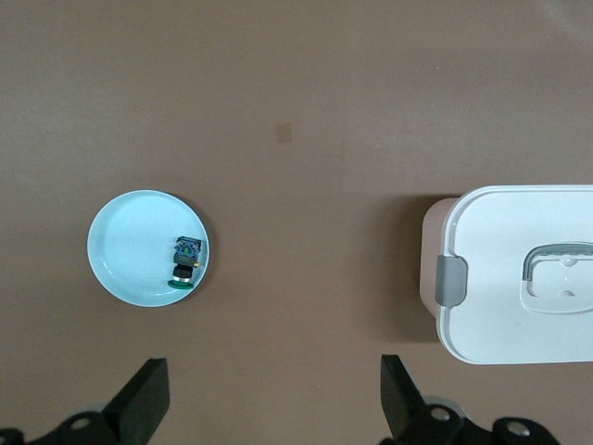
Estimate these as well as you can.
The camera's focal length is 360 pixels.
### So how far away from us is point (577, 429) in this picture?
66.0 cm

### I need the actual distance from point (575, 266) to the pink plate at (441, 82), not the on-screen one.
no pink plate in this image

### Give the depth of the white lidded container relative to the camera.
45.8 cm

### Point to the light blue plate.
(126, 249)

